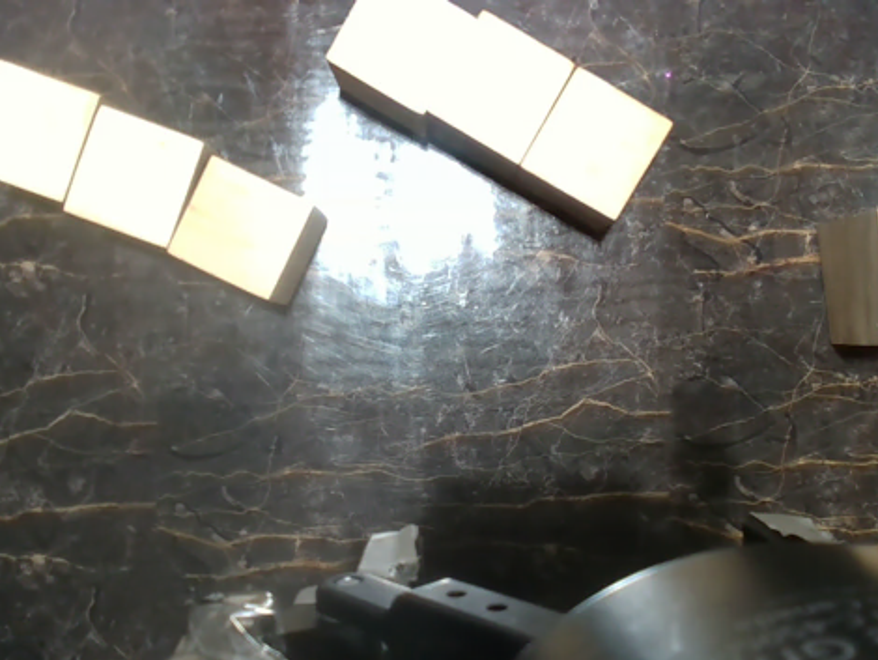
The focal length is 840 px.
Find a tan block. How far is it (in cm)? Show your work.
Pixel: (251, 230)
Opposite edges: (188, 203), (310, 262)
Apparent size = sqrt((310 - 188)^2 + (262 - 203)^2) = 136 px
Physical size ≈ 6.3 cm
Depth = focal length * physical size / apparent size = 840 * 6.3 / 136 = 38.9 cm
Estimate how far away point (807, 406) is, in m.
0.42
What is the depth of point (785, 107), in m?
0.42
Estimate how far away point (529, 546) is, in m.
0.43
